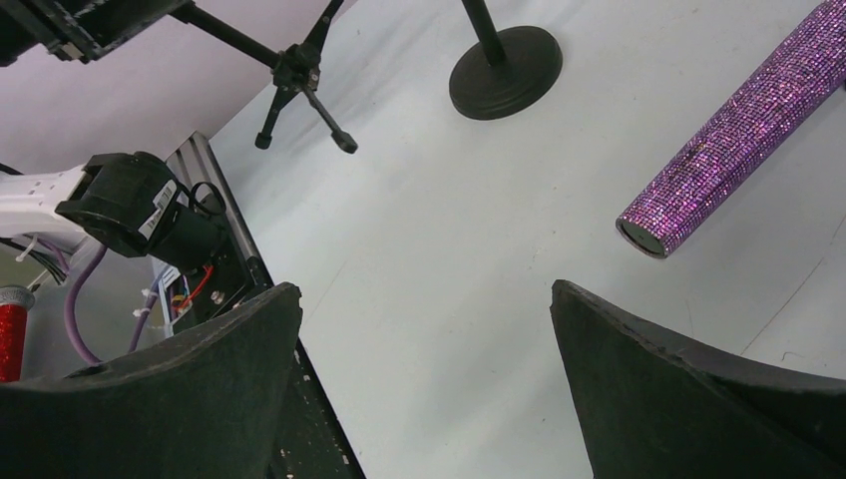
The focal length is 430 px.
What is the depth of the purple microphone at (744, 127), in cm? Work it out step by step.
Physical size ≈ 3.8 cm
Edge pixels: (722, 106), (771, 153)
Size in pixels = sqrt((771 - 722)^2 + (153 - 106)^2) = 68 px
Depth = focal length * physical size / size in pixels = 430 * 3.8 / 68 = 24.0 cm
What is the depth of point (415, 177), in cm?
40.5
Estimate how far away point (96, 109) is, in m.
0.62
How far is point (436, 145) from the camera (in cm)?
41.4
